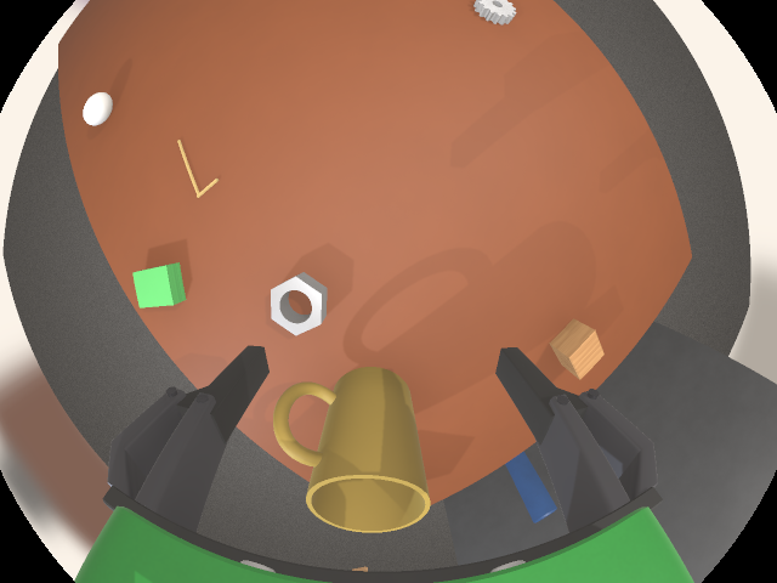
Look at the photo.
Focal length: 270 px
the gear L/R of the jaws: Right
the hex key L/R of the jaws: Left
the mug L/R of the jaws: Left
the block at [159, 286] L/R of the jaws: Left
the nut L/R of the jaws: Left
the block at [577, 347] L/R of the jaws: Right
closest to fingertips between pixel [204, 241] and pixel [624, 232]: Pixel [204, 241]
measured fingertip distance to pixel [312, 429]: 6.8 inches
